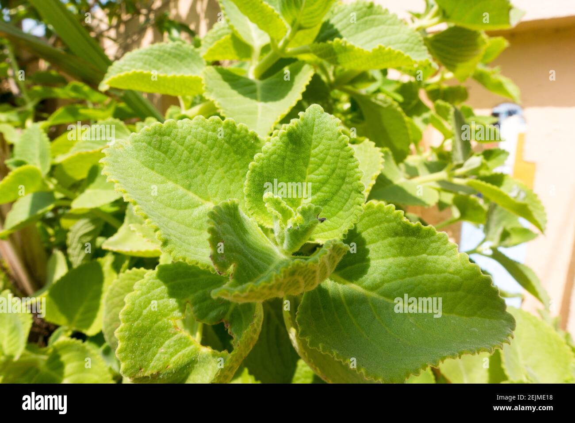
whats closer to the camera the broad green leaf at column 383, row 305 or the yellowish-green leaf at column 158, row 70 the broad green leaf
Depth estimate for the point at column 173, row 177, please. 0.242 metres
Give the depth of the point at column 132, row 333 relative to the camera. 0.244 metres
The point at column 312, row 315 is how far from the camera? 0.242 metres
